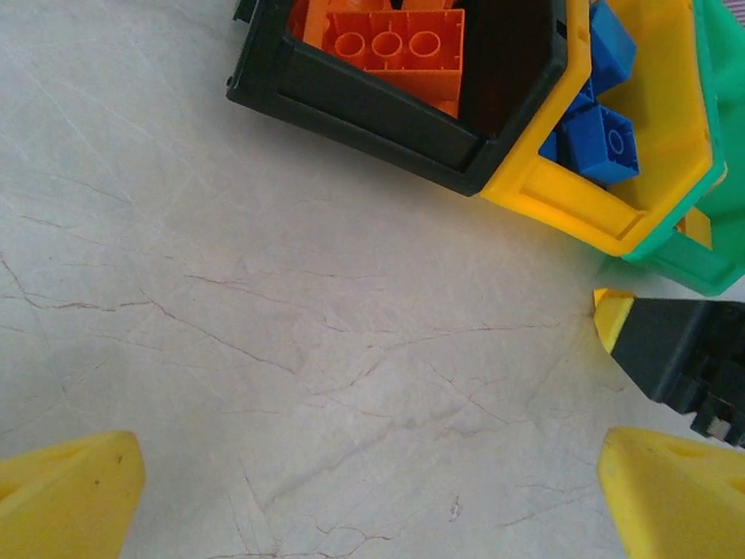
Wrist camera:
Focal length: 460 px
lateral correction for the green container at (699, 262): Right
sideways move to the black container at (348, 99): 0.7 centimetres to the left
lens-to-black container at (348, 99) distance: 17.6 centimetres
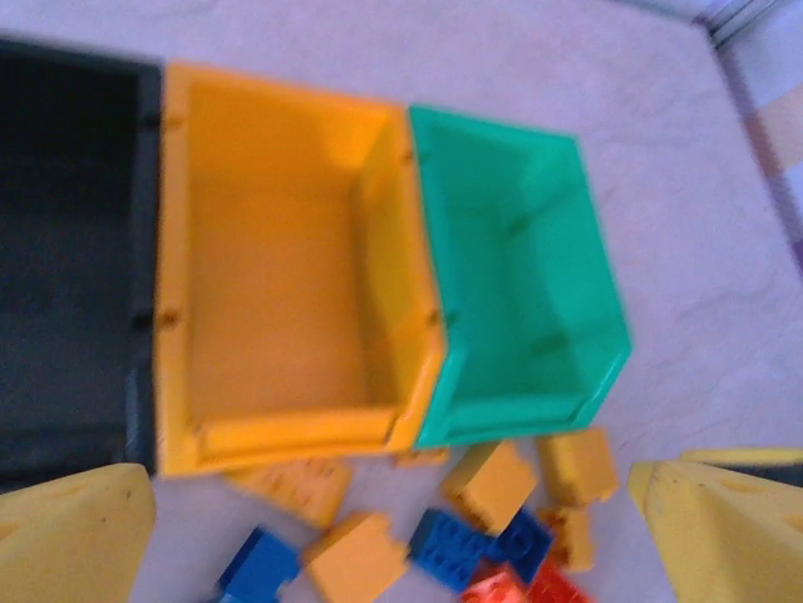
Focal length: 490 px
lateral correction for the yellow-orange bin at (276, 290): Left
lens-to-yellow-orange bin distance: 28.6 centimetres
